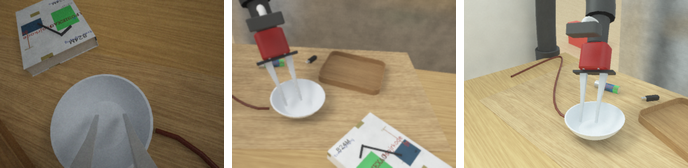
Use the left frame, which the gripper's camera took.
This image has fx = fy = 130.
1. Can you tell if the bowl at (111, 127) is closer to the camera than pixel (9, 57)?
Yes.
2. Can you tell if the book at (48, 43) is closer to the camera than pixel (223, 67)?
No.
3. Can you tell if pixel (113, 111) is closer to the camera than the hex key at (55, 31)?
Yes.
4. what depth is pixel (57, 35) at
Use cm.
26 centimetres or so.
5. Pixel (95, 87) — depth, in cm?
Roughly 20 centimetres.
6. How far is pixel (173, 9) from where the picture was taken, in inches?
The camera is 11 inches from pixel (173, 9).
